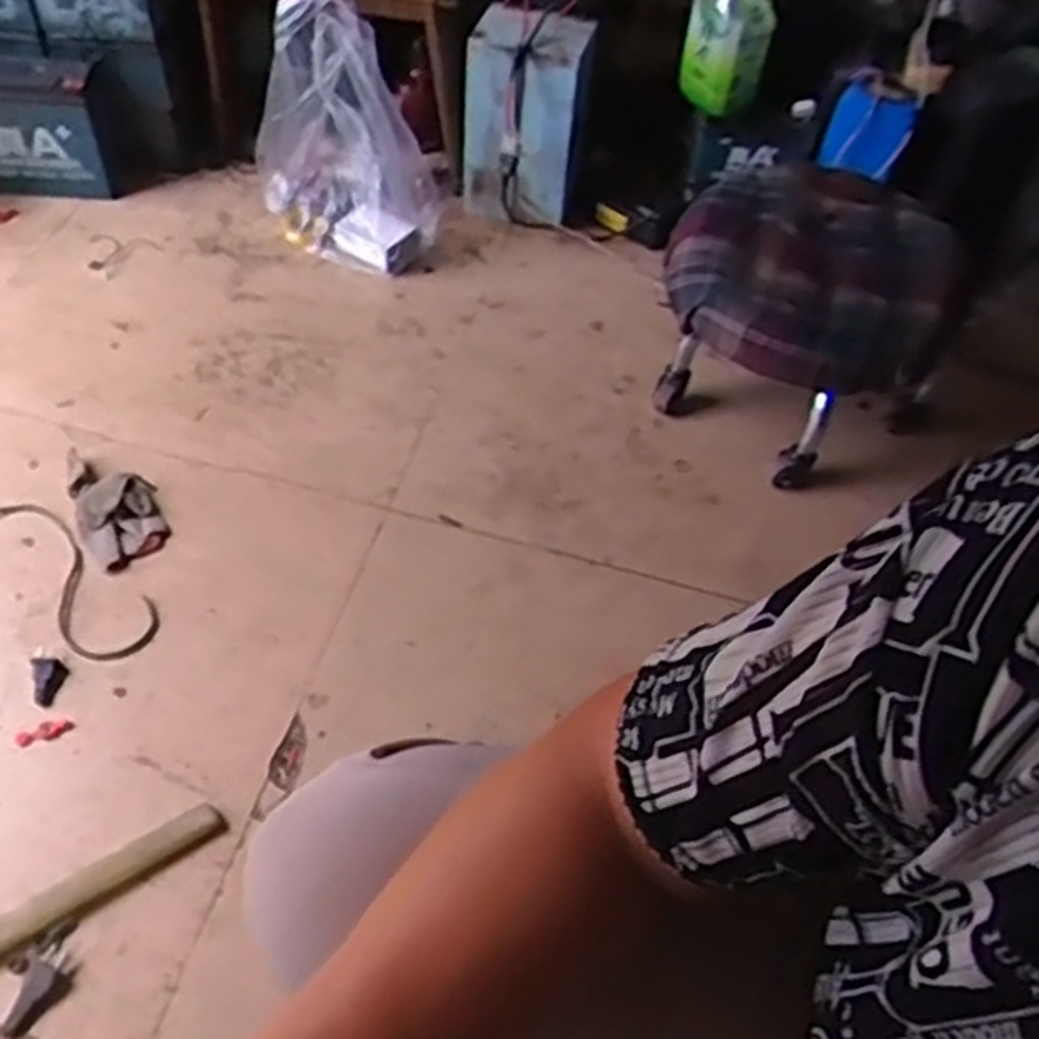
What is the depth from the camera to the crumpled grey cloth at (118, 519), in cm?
111.8
